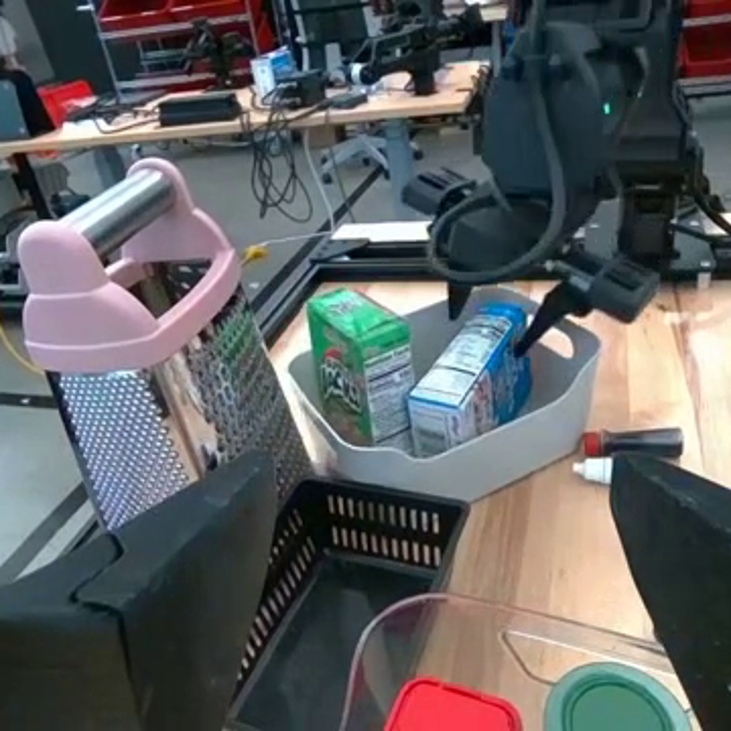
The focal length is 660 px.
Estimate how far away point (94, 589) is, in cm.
6.2
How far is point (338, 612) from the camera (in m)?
0.387
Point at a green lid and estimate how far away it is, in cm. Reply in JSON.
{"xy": [608, 697], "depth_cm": 21.5}
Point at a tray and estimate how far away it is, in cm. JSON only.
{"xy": [364, 545], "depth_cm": 41.4}
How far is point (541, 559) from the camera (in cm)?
40.1
